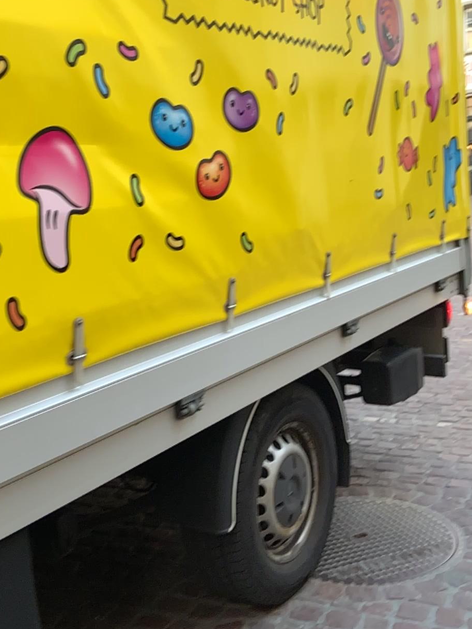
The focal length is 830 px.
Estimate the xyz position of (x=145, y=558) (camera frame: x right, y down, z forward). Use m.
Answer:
(-0.32, 0.86, 2.99)

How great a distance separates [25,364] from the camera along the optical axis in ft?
5.15

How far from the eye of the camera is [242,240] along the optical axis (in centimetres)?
222

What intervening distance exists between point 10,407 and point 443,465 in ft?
8.60

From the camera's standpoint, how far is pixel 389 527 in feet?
10.4

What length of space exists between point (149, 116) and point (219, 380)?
2.35 ft

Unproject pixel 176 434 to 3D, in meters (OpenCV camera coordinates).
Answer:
(-0.14, 0.29, 2.03)

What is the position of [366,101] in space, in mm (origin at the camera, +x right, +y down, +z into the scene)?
(461, -751, 2888)

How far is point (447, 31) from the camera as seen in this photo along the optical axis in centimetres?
366

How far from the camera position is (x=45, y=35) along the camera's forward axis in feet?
5.13

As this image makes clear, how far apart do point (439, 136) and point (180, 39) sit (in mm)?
2008

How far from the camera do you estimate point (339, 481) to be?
10.3ft

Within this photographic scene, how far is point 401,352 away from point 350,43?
1395 mm

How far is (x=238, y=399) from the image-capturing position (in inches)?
90.2

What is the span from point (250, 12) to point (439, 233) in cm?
184

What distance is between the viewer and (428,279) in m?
3.60

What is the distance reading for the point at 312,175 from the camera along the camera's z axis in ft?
8.37

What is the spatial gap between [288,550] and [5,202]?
1597 millimetres
